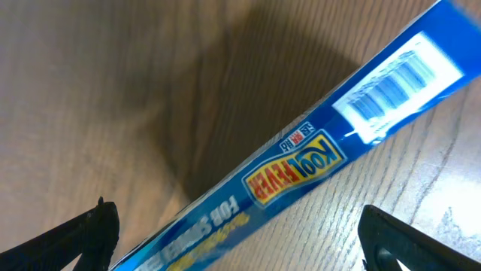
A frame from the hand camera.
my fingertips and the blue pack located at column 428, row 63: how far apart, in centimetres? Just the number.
8.4
